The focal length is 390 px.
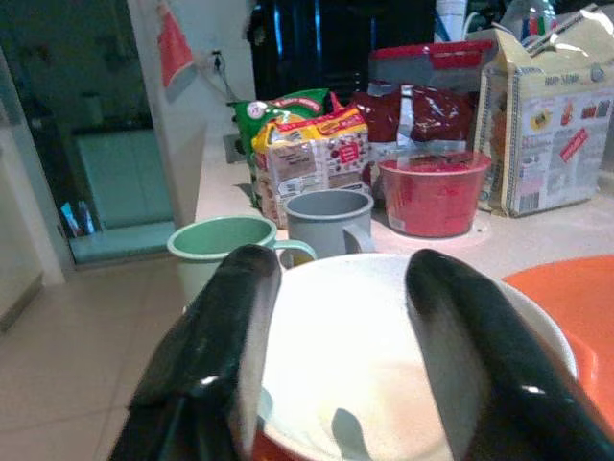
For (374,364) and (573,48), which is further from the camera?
(573,48)

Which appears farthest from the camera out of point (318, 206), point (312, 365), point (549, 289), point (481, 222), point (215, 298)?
point (481, 222)

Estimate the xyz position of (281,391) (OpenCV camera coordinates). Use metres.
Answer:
(-0.015, 0.086, 0.206)

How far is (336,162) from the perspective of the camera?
49.6 centimetres

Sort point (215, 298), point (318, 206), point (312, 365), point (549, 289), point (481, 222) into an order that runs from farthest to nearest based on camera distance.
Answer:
point (481, 222), point (318, 206), point (549, 289), point (312, 365), point (215, 298)

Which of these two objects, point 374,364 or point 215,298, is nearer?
point 215,298

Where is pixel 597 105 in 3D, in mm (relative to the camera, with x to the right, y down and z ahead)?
(340, -147, 456)

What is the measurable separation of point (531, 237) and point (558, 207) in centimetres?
10.8

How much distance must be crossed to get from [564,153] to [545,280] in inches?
8.72

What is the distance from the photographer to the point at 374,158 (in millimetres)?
521

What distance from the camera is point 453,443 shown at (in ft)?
0.243

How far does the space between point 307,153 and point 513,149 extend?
246 millimetres

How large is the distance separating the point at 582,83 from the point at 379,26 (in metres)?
0.293

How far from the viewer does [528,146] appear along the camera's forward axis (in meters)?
0.451

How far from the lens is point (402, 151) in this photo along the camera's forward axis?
1.705 ft

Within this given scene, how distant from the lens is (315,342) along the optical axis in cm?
24.6

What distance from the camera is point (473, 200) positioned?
0.442m

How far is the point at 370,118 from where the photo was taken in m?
0.515

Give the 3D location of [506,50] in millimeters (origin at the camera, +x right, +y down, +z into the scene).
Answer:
(223, -203, 438)

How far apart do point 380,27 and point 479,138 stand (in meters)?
0.240

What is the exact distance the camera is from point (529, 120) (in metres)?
0.440

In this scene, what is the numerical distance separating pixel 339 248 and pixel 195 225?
0.125 meters

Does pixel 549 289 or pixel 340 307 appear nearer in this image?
pixel 340 307
